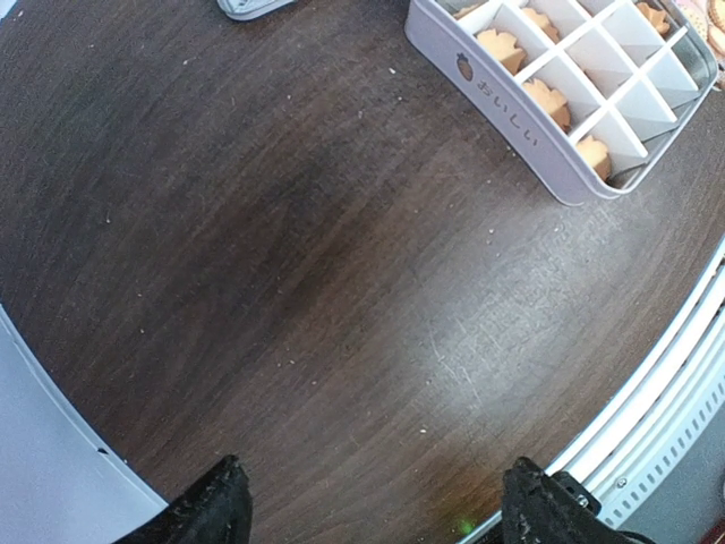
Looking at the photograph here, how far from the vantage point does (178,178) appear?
23.3cm

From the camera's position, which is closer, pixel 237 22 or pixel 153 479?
pixel 237 22

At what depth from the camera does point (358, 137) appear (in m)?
0.233

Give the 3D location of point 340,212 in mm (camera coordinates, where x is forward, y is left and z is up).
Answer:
(237, 20, 45)

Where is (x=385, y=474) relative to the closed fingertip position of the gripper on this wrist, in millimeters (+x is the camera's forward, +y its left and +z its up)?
(159, -8, -84)

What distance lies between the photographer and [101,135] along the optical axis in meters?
0.229

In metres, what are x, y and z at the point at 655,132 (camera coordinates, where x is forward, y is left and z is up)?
(0.201, -0.196, 0.105)

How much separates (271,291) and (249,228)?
0.143ft

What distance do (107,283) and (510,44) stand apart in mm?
324

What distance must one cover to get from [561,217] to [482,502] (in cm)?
22.1

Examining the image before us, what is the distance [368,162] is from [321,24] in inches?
4.40

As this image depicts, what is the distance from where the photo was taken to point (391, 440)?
0.819ft

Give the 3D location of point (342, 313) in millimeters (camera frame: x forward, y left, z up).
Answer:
(242, 19, -19)

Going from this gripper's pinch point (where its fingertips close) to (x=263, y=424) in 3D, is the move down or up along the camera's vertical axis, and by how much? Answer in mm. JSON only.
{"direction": "down", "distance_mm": 45}

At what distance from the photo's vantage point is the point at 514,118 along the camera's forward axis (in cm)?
20.4

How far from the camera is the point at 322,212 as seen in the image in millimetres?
237

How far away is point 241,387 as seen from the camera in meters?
0.245

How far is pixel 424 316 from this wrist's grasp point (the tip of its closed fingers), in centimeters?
15.7

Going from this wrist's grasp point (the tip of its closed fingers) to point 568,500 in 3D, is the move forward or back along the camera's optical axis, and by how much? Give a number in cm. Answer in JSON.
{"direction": "back", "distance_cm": 2.7}

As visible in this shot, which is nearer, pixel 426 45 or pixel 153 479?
pixel 426 45

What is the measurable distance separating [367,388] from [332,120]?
177mm

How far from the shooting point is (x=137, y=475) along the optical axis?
0.821ft

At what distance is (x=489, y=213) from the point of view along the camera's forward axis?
0.781 ft

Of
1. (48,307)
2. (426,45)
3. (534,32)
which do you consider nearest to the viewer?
(534,32)

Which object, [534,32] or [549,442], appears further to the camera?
[549,442]

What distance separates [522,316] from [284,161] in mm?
188

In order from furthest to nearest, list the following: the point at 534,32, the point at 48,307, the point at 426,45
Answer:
the point at 48,307 > the point at 426,45 > the point at 534,32
